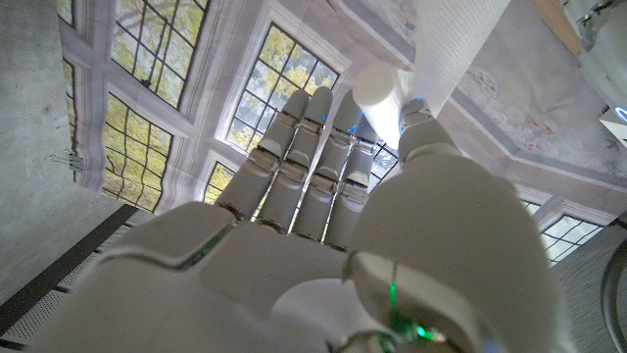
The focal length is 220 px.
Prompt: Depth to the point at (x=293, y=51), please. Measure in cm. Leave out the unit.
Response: 44.9

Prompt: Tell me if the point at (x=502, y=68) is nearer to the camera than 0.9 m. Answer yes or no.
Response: Yes

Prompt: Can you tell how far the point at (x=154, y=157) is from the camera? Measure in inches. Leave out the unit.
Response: 23.1

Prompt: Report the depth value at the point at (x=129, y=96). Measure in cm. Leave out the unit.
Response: 50.5

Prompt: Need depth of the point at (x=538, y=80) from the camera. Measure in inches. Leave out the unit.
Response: 20.0

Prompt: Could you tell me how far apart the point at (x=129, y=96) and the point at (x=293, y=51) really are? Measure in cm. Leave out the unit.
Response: 39.5

